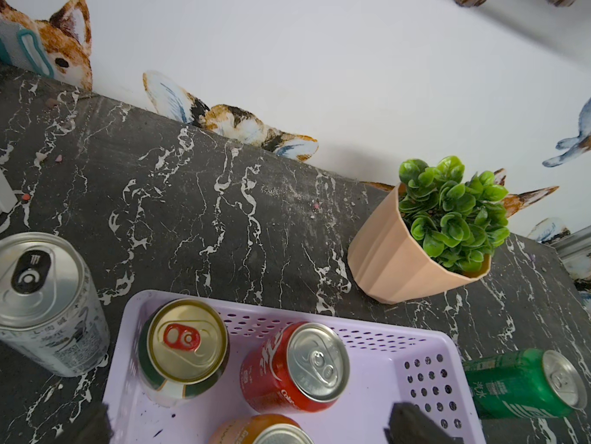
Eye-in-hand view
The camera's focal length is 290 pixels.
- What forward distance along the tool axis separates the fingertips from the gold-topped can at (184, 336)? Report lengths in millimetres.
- roughly 92 millimetres
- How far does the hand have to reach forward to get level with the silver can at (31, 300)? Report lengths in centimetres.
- roughly 6.6 centimetres
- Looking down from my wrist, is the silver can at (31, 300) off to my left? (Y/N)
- Y
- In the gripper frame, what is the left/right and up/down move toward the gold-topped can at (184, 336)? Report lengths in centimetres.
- 4.8 centimetres left, 4.9 centimetres down
